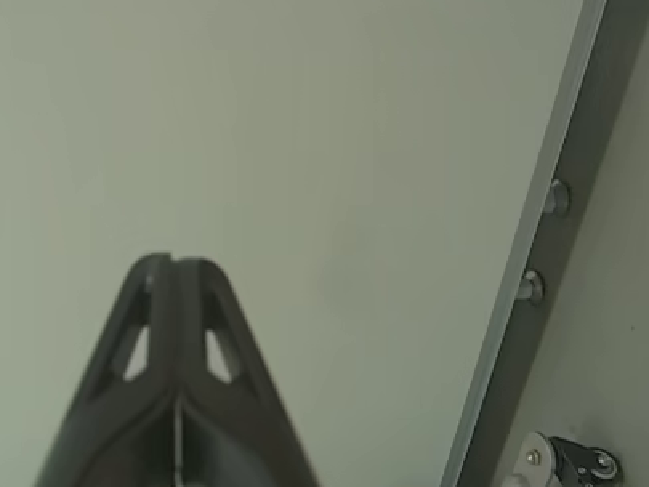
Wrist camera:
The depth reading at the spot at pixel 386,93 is 690 millimetres.
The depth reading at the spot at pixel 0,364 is 724 millimetres.
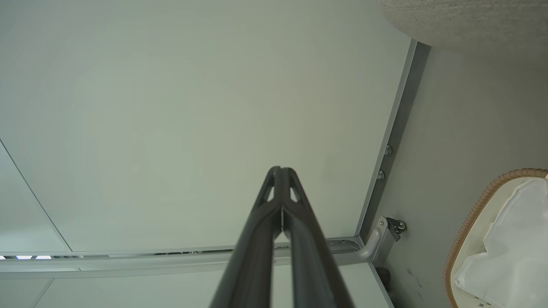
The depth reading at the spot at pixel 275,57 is 567 millimetres.
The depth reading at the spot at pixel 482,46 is 195 millimetres.
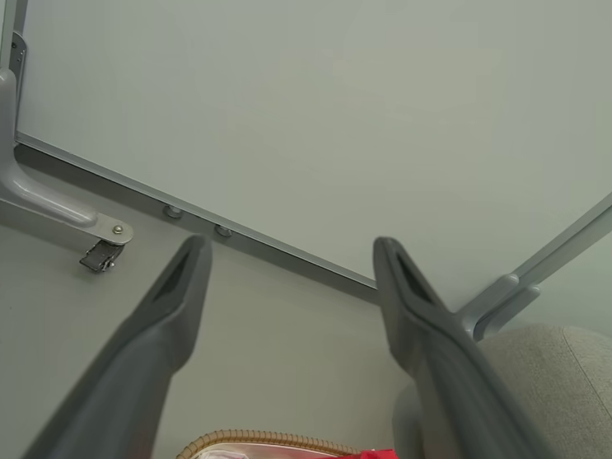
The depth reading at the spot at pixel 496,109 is 615 millimetres.
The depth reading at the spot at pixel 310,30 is 529 millimetres.
